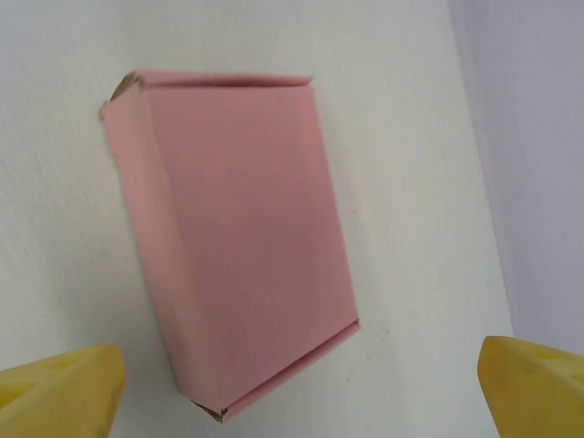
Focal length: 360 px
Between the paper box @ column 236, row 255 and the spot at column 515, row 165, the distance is 42.9 cm.
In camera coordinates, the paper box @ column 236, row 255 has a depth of 15.7 cm.
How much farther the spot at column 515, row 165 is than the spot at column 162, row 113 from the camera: 31.0 cm.
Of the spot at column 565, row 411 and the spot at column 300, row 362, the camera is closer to the spot at column 565, row 411.
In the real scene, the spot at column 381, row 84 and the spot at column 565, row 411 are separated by 30.0 cm, point to point.
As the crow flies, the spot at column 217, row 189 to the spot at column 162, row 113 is 3.6 cm.
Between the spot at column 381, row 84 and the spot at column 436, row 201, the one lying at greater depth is the spot at column 436, row 201.
